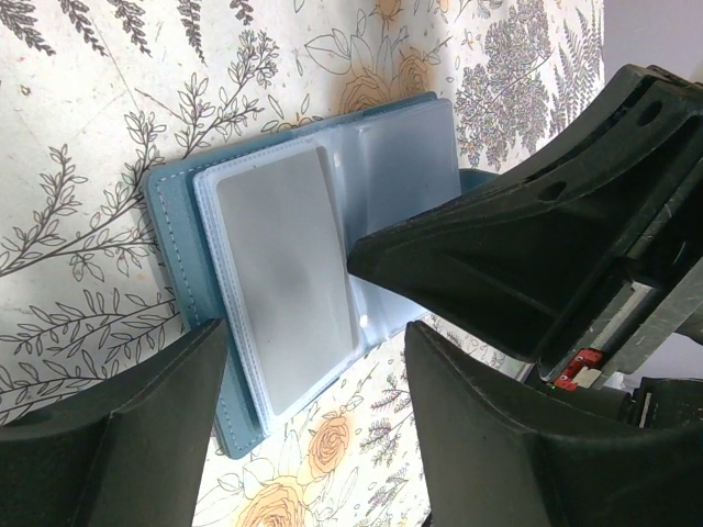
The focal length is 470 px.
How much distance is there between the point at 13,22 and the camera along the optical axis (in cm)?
10.3

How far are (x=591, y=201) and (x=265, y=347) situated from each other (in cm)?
11.5

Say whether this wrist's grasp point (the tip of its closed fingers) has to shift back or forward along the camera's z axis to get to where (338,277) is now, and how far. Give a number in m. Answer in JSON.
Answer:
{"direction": "forward", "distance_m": 0.038}

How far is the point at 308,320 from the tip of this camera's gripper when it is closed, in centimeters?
2.6

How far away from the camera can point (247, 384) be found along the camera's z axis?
15.3 centimetres

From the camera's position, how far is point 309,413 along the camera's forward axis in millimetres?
195

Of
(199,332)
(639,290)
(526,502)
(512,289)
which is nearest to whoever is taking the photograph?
(526,502)

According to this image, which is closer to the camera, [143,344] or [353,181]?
[143,344]

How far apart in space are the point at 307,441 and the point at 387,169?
0.390 ft

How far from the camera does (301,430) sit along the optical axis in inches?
7.61

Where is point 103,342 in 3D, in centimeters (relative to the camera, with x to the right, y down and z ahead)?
(-6.9, 2.2, 12.6)

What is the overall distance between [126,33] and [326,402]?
15.4 cm

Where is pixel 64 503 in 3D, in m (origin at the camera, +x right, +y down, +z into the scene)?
(-0.035, 0.029, 0.055)

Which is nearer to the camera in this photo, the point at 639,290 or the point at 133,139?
the point at 133,139

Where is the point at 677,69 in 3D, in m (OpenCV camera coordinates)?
(0.311, -0.185, 0.469)

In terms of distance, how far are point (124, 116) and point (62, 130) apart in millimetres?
17

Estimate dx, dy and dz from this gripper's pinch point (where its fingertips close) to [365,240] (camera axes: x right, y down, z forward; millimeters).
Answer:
(16, -29, 39)

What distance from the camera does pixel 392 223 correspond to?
0.685 ft

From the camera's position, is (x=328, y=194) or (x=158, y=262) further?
(x=328, y=194)

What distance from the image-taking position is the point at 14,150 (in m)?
0.106

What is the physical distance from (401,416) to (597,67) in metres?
0.382

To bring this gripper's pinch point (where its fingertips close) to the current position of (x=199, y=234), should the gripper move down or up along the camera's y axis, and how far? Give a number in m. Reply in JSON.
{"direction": "up", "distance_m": 0.029}

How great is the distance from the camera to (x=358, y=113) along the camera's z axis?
0.191 m

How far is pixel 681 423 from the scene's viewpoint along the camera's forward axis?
319 millimetres

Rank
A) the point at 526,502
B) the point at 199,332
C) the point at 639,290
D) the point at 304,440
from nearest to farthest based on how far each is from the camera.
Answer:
the point at 526,502
the point at 199,332
the point at 639,290
the point at 304,440

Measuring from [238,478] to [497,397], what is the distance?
0.120m

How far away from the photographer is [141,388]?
0.282 feet
